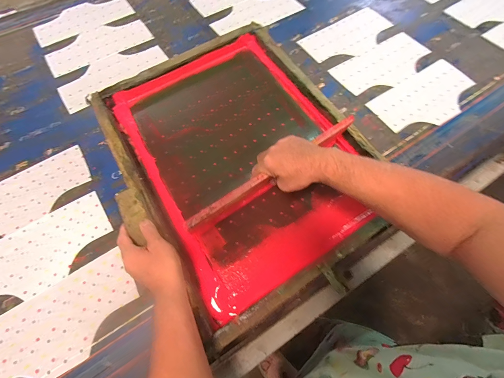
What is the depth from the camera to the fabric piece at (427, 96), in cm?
67.0
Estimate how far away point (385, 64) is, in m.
0.719
